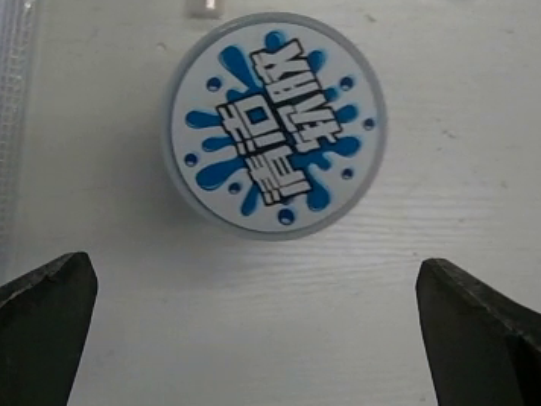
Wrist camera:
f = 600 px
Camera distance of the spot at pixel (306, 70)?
Its depth is about 16.4 centimetres.
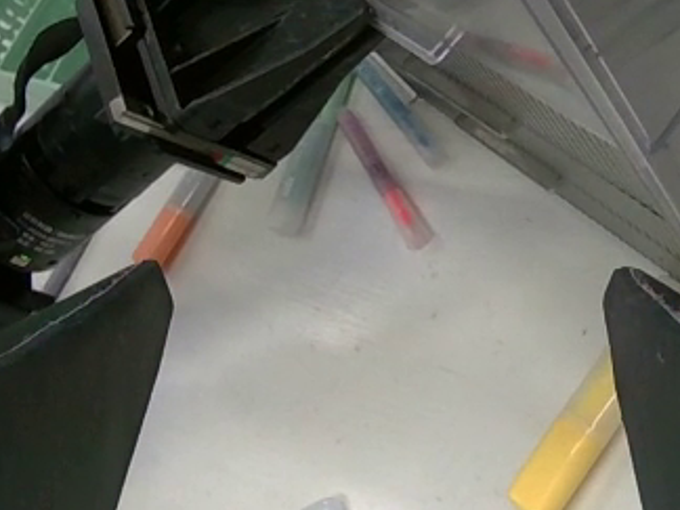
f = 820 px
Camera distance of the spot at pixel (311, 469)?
Its depth is about 43.4 centimetres.
